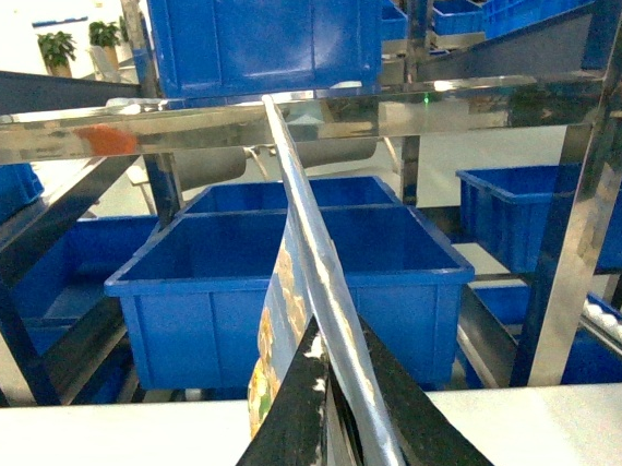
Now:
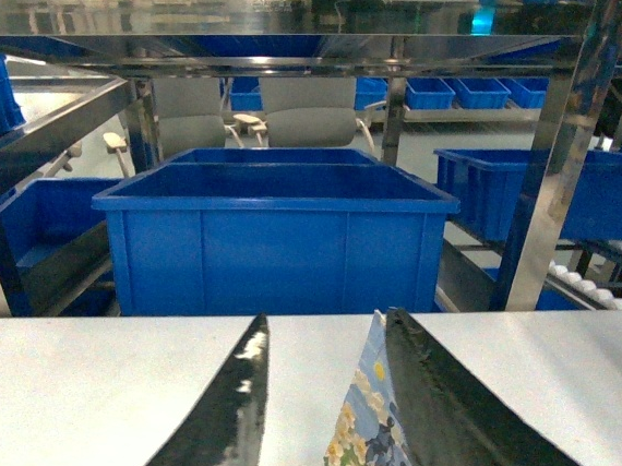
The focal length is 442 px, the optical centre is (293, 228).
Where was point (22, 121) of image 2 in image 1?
[41, 190]
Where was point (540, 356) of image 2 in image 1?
[566, 443]
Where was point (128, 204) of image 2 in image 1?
[139, 289]
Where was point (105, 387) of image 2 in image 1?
out of view
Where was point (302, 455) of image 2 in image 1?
out of view
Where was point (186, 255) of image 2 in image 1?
[199, 333]
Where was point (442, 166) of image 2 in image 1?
[465, 189]
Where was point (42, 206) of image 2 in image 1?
[71, 247]
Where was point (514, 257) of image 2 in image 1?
[534, 331]
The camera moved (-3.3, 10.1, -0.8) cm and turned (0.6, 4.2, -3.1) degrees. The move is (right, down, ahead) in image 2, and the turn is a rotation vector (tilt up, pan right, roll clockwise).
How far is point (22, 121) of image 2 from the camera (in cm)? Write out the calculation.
In image 1: (41, 190)
Lens distortion: small
Without the rotation = (41, 190) rotated by (-0.6, -4.2, 3.1) degrees = (-1, 178)
Parallax in y = 178 - 121 = 57 px
Pixels from centre = 178 - 228 = -50 px
Depth = (focal length * move down - pixels from centre * move ahead) / parallax = (442 * 10.1 - (-50) * (-0.8)) / 57 = (4464.2 - 40) / 57 = 4424.2 / 57 = 77.6 cm
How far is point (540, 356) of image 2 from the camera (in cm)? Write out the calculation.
In image 1: (566, 443)
Lens distortion: small
Without the rotation = (566, 443) rotated by (-0.6, -4.2, 3.1) degrees = (513, 453)
Parallax in y = 453 - 356 = 97 px
Pixels from centre = 453 - 228 = 225 px
Depth = (focal length * move down - pixels from centre * move ahead) / parallax = (442 * 10.1 - 225 * (-0.8)) / 97 = (4464.2 - (-180)) / 97 = 4644.2 / 97 = 47.9 cm
